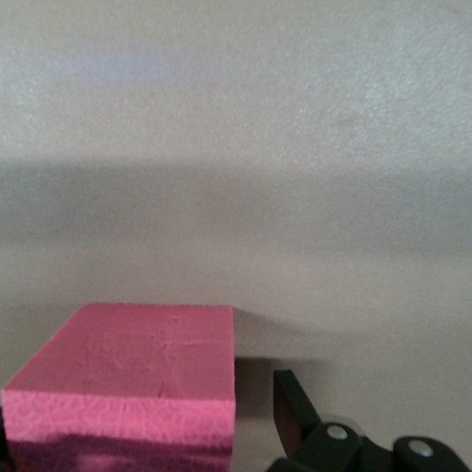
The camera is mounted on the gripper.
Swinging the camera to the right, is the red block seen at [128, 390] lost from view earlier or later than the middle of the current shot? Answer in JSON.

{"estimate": "earlier"}

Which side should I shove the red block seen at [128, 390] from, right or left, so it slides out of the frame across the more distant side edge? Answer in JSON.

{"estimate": "left"}

